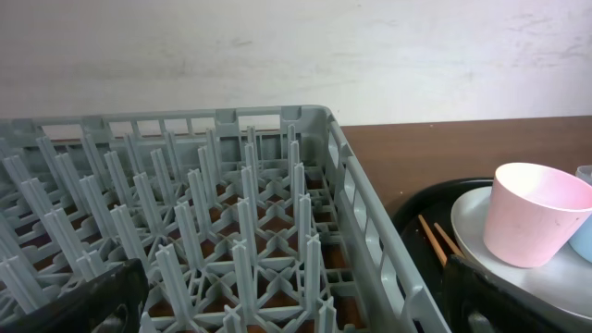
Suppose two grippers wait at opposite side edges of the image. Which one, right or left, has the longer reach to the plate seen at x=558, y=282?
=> left
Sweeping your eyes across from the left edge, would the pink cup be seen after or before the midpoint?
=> after
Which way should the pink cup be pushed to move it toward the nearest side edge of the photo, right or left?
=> right
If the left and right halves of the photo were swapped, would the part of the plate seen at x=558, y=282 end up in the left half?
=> yes
